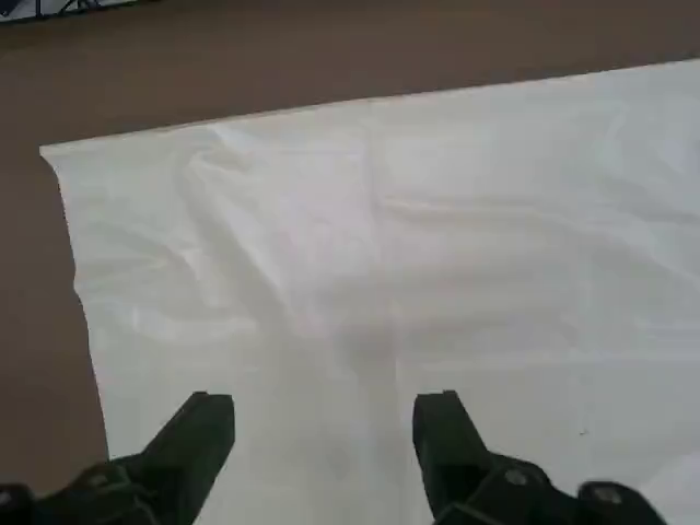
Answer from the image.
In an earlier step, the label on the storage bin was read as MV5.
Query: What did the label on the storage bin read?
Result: MV5
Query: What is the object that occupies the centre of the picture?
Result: It is a wrinkled white sheet that looks like cloth.
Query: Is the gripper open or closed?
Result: It is open.
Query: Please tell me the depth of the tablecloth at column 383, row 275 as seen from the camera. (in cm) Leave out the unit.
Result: 58.6
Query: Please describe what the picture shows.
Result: The picture shows a wrinkled white sheet lying on a brown surface, with two dark gripper fingers visible at the bottom edge.
